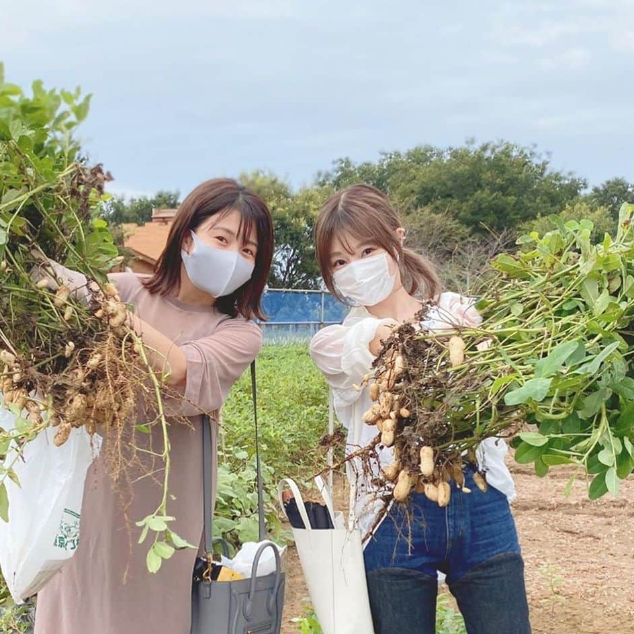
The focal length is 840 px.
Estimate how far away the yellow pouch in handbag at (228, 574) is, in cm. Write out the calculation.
Edges: (217, 577), (244, 579)
Physical size ≈ 5.8 cm
Size in the image = √((244 − 217)² + (579 − 577)²) = 27 px
Distance = focal length × physical size ÷ size in the image = 840 × 5.8 ÷ 27 = 180.4 cm
